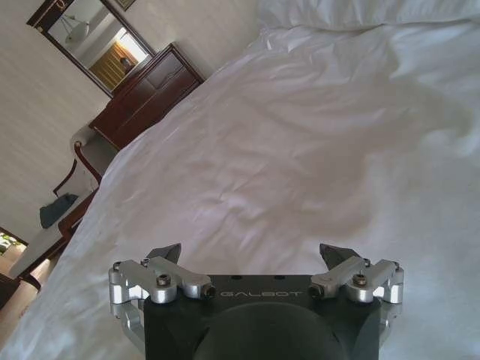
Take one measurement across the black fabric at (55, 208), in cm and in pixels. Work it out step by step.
Real size: about 48.0 cm
Opposite edges: (40, 221), (73, 194)
Size in pixels = sqrt((73 - 40)^2 + (221 - 194)^2) = 43 px
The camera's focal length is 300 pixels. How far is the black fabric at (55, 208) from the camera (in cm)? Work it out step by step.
Distance = focal length * real size / size in pixels = 300 * 48.0 / 43 = 334.9 cm
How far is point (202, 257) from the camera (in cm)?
40.5
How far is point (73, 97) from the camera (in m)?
3.21
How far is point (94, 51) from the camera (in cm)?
299.5
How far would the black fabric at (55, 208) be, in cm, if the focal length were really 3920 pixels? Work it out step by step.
Distance = focal length * real size / size in pixels = 3920 * 48.0 / 43 = 4375.8 cm
